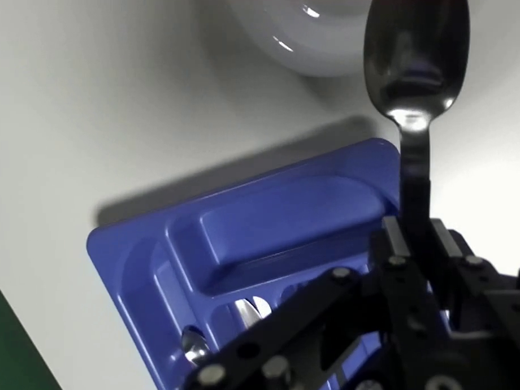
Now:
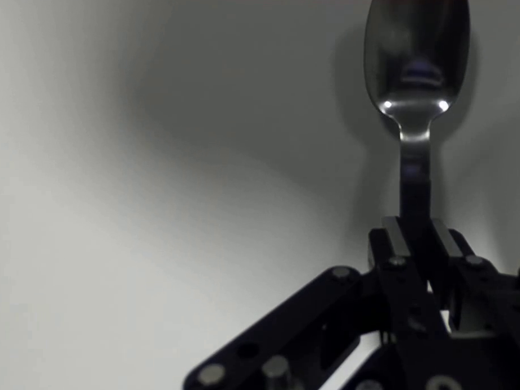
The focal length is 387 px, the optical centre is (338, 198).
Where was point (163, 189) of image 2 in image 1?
[66, 36]
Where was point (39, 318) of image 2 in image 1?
[30, 137]
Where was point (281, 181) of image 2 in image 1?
[119, 10]
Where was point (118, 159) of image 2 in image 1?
[41, 26]
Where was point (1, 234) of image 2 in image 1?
out of view
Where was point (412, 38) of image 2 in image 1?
moved
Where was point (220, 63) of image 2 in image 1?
out of view
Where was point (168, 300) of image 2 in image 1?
[89, 102]
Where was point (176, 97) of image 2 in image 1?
out of view
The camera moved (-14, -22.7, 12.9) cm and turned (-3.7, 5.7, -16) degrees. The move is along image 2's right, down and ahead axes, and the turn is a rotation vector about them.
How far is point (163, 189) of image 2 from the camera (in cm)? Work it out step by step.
Same point in image 1: (66, 36)
Lens distortion: small
Without the rotation = (66, 36) rotated by (3.7, -5.7, 16) degrees = (60, -91)
Disparity in y = -91 - 189 = -280 px
Pixels from centre = -91 - 198 = -289 px
Depth = (focal length * move down - pixels from centre * move ahead) / disparity = (387 * (-22.7) - (-289) * 12.9) / (-280) = (-8784.9 - (-3728.1)) / (-280) = -5056.8 / (-280) = 18.1 cm
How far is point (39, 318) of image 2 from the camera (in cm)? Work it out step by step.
Same point in image 1: (30, 137)
Lens distortion: small
Without the rotation = (30, 137) rotated by (3.7, -5.7, 16) degrees = (-9, 7)
Disparity in y = 7 - 318 = -311 px
Pixels from centre = 7 - 198 = -191 px
Depth = (focal length * move down - pixels from centre * move ahead) / disparity = (387 * (-22.7) - (-191) * 12.9) / (-311) = (-8784.9 - (-2463.9)) / (-311) = -6321 / (-311) = 20.3 cm
